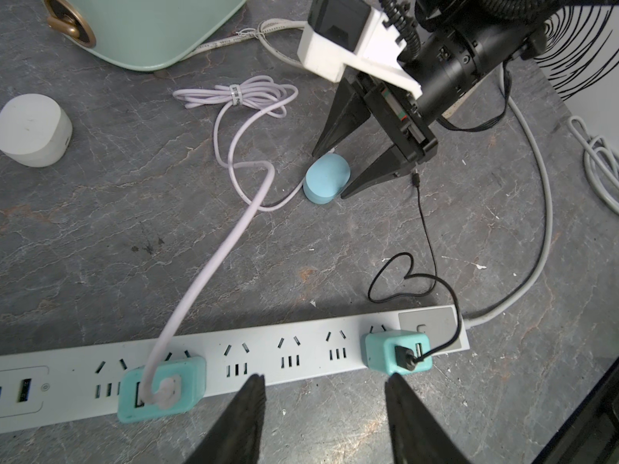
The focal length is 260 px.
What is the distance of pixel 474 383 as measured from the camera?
0.904 feet

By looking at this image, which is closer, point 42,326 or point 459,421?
point 42,326

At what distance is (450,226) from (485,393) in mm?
184

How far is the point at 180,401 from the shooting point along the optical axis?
158 millimetres

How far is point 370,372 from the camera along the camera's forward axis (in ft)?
0.84

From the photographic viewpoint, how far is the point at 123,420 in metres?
0.15

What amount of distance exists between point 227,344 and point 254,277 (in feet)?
0.22

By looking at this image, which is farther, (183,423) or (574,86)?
(574,86)

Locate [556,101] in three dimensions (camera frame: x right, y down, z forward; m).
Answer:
(0.494, -0.244, 0.490)

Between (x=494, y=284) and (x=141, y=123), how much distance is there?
45.3cm

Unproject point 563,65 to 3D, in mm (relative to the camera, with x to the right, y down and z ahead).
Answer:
(538, -331, 520)

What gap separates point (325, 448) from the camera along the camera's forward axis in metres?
0.23

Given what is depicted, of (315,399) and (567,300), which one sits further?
(567,300)

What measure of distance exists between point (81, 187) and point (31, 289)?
89 mm

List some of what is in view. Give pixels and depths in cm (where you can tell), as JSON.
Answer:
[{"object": "black cable", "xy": [456, 304]}, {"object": "blue headset case", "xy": [324, 183], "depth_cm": 28.8}, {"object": "free plug", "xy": [417, 178]}, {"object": "lilac cable", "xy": [206, 274]}]

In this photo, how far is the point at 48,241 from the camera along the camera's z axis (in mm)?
237

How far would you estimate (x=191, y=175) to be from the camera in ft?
0.93

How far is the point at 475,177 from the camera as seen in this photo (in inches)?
14.76
